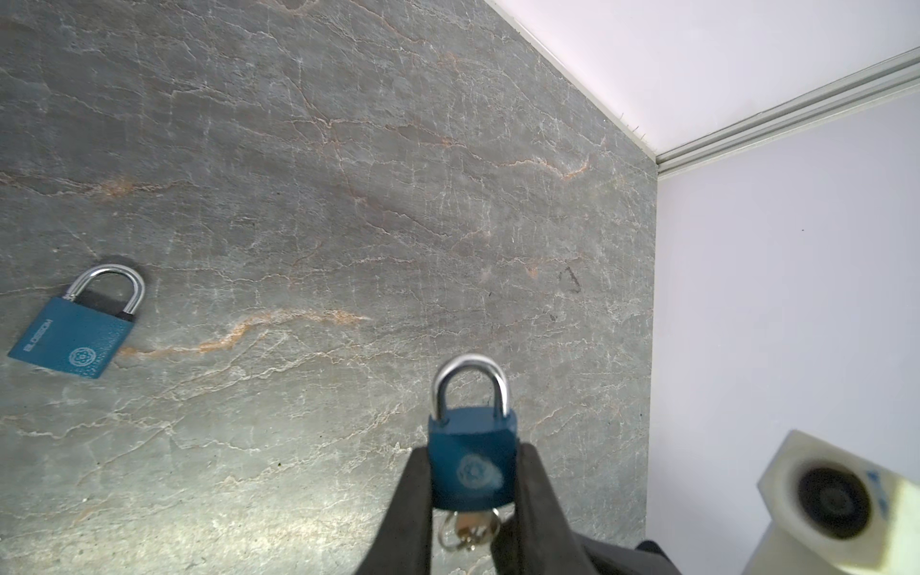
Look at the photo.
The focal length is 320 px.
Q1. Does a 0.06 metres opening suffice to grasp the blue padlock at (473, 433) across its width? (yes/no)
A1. Yes

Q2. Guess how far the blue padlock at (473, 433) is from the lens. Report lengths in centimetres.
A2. 8.4 centimetres

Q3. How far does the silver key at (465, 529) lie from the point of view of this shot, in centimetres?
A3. 6.5 centimetres

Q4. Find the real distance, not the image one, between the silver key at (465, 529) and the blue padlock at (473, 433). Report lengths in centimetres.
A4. 2.2 centimetres

